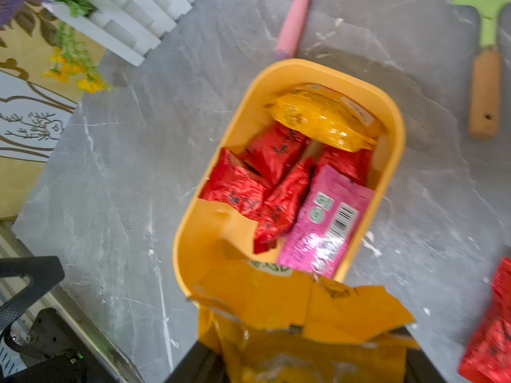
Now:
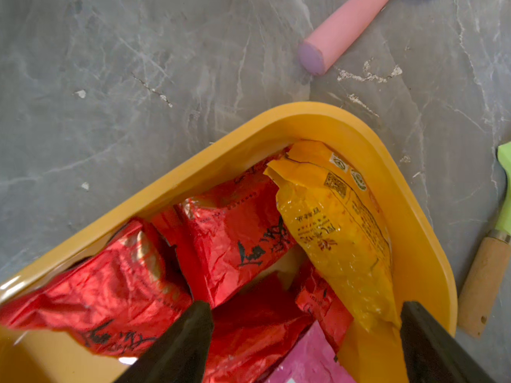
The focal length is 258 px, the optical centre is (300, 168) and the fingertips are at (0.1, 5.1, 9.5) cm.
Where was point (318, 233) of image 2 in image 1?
[292, 115]
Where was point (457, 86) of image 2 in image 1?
out of view
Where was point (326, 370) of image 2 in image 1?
[345, 187]
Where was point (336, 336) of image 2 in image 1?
[348, 171]
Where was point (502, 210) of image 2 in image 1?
[480, 33]
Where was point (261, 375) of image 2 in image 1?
[300, 193]
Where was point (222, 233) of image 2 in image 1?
[265, 147]
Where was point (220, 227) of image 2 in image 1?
[263, 145]
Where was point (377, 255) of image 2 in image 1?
[324, 107]
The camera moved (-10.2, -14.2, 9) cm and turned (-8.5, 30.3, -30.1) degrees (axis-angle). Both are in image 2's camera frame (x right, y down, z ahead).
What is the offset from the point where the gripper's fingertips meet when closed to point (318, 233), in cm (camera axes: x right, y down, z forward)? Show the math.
Match in image 1: (292, 115)
Lens distortion: small
With the camera's turn undone = (292, 115) rotated by (8.5, -30.3, 30.1) degrees = (190, 28)
Parallax in y = 28 - 233 = -205 px
Pixels from centre = 28 - 168 = -140 px
Depth = (focal length * move down - pixels from centre * move ahead) / parallax = (258 * (-14.2) - (-140) * 9) / (-205) = (-3663.6 - (-1260)) / (-205) = -2403.6 / (-205) = 11.7 cm
Right of the camera: about 0.9 cm
Down from the camera: about 2.8 cm
Offset = (right, down, depth) - fingertips = (0.9, 2.8, 11.7) - (0.1, 5.1, 9.5) = (0.8, -2.3, 2.2) cm
Between the fingers? no
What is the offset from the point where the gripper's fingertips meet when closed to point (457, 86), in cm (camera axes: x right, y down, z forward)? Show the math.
Match in image 1: out of view, so can't triangulate
Depth by eye: about 24.2 cm
Right of the camera: about 14.8 cm
Down from the camera: about -7.2 cm
Offset = (right, down, depth) - fingertips = (14.8, -7.2, 24.2) - (0.1, 5.1, 9.5) = (14.7, -12.3, 14.7) cm
Between the fingers? no
